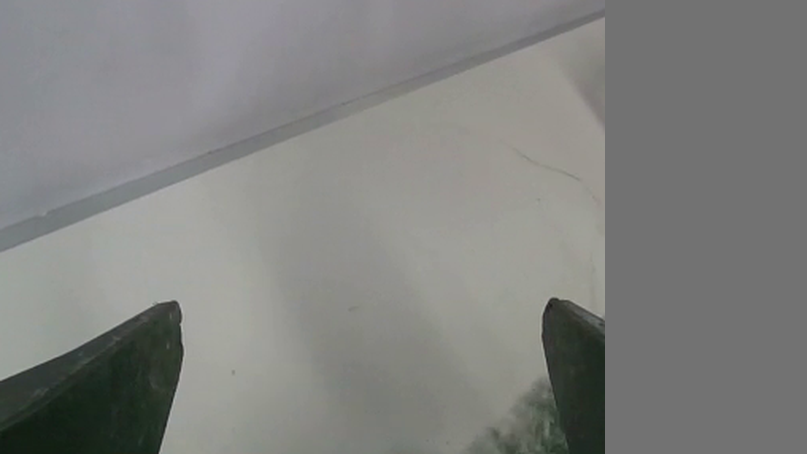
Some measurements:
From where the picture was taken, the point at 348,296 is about 0.507 meters away.
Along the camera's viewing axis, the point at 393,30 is 0.558 meters out.
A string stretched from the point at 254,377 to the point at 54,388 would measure 0.393 meters.
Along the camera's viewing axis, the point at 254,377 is 0.479 meters out.
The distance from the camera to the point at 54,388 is 0.097 meters.
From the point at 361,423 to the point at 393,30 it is 0.341 meters.
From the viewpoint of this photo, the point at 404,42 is 0.577 meters away.
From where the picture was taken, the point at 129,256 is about 0.535 meters away.
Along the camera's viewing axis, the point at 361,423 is 0.457 meters out.
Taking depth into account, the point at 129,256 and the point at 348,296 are 0.186 meters apart.
